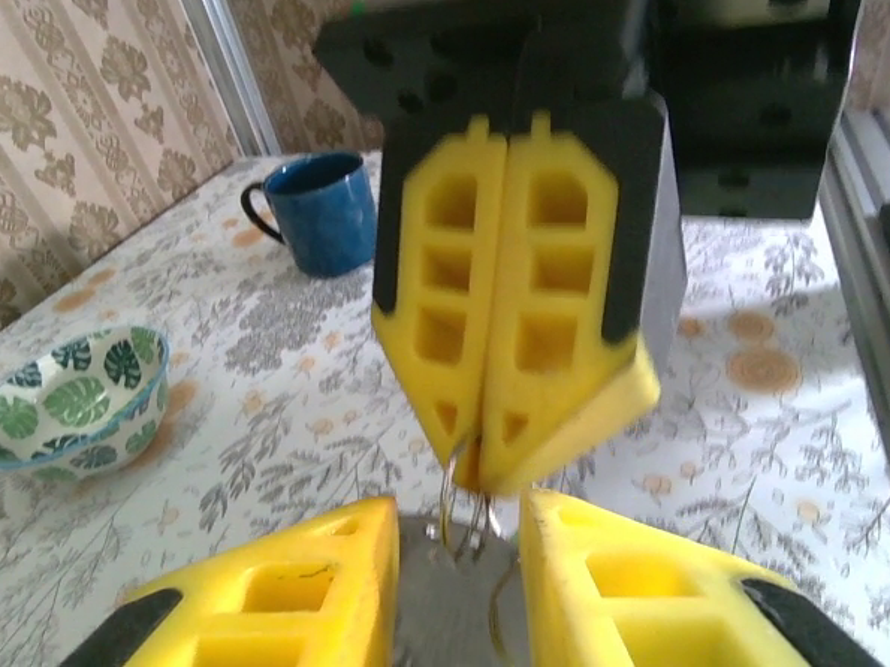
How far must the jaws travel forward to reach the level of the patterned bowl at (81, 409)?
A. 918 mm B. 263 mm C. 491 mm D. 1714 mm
B
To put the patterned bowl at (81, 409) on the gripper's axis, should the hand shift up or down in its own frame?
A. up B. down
B
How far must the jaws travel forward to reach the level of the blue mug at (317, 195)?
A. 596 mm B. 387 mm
B
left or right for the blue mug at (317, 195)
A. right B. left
B
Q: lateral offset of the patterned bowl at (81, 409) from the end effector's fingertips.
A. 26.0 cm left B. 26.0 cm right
A
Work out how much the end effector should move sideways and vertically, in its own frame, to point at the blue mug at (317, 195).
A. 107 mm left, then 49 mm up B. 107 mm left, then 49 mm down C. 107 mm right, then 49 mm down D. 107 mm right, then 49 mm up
B
